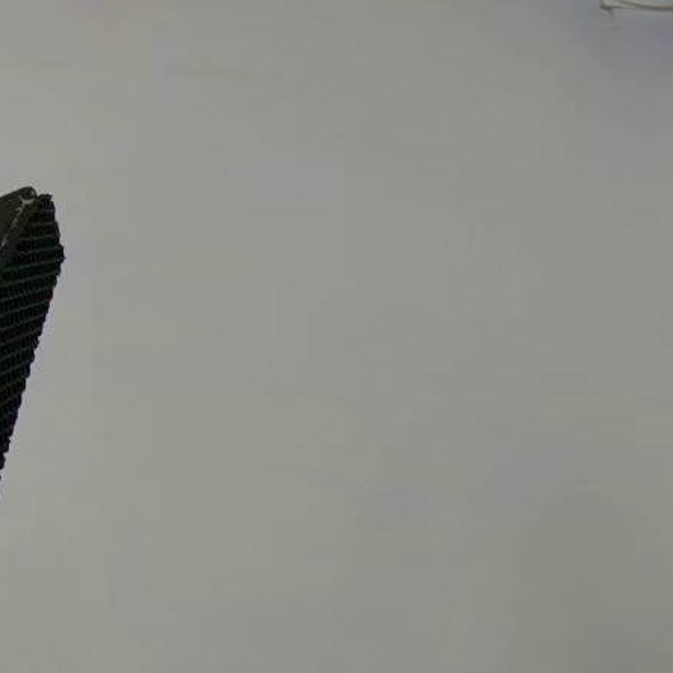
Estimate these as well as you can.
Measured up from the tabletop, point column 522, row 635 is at 0.0 cm.
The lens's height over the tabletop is 21.4 cm.
